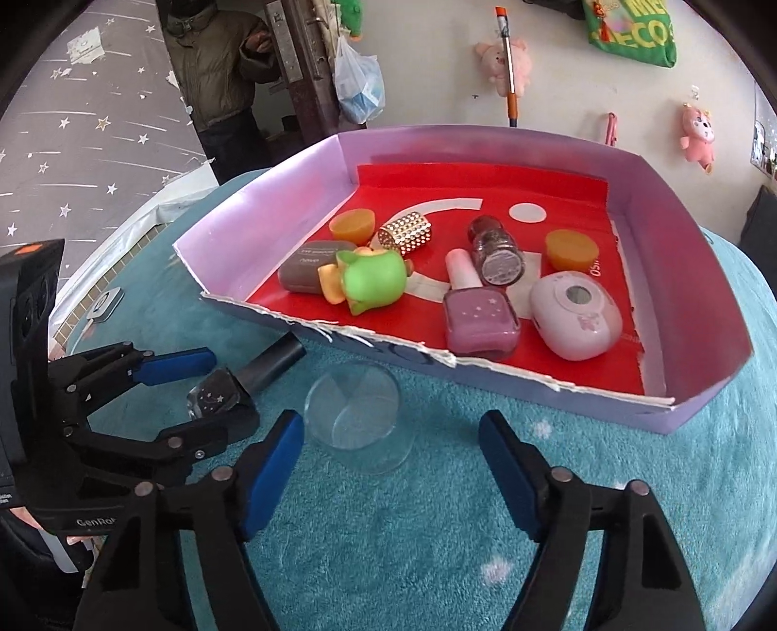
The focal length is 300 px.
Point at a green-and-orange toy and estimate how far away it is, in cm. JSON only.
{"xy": [372, 282], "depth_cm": 14.6}
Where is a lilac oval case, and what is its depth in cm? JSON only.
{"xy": [576, 316], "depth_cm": 11.5}
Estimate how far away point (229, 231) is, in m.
0.201
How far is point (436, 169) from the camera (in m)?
0.248
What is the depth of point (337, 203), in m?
0.286
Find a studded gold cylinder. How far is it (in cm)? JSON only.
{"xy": [406, 232], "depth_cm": 18.8}
